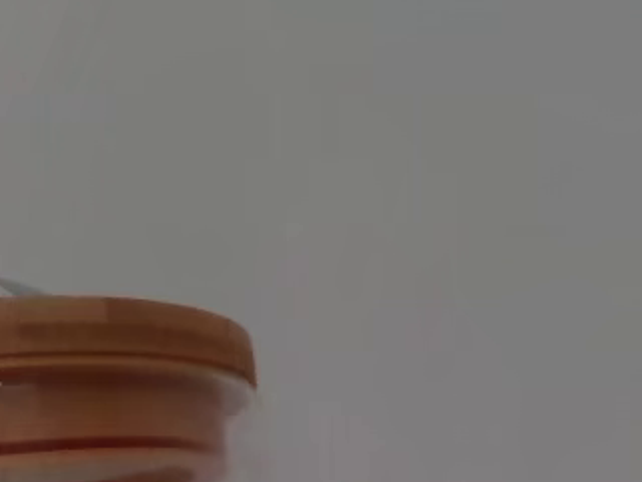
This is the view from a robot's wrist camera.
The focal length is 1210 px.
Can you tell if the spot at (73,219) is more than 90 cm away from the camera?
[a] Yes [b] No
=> [b] No
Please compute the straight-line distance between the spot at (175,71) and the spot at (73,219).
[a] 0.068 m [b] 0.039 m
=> [a] 0.068 m
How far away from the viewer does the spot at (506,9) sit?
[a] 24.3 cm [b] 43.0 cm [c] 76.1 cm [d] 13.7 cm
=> [b] 43.0 cm
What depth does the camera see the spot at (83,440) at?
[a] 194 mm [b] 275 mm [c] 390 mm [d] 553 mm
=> [b] 275 mm
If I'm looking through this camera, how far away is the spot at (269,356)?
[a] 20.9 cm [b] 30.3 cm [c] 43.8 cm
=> [c] 43.8 cm
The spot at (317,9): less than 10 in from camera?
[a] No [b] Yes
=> [a] No
